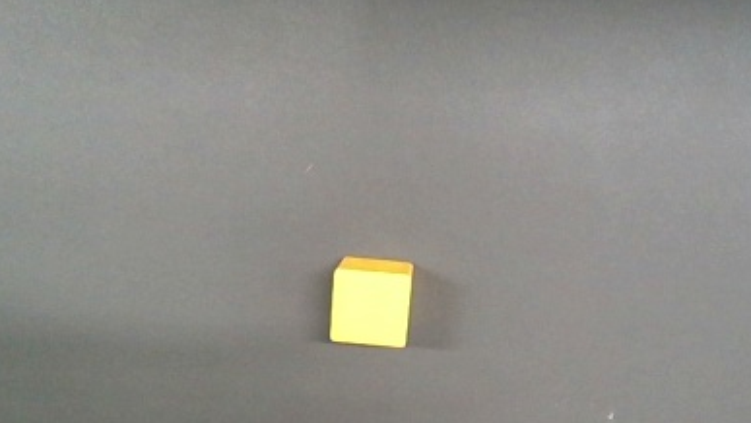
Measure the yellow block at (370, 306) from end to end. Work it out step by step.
Real size ≈ 5.8 cm
Edge pixels: (367, 345), (374, 260)
Size in the image = sqrt((374 - 367)^2 + (345 - 260)^2) = 85 px
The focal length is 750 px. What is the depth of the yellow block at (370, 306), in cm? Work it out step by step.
Depth = focal length * real size / size in the image = 750 * 5.8 / 85 = 51.2 cm
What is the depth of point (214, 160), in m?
0.528
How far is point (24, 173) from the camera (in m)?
0.531
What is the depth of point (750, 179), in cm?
53.0
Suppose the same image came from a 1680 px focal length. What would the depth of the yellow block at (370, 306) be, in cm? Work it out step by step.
Depth = focal length * real size / size in the image = 1680 * 5.8 / 85 = 114.6 cm
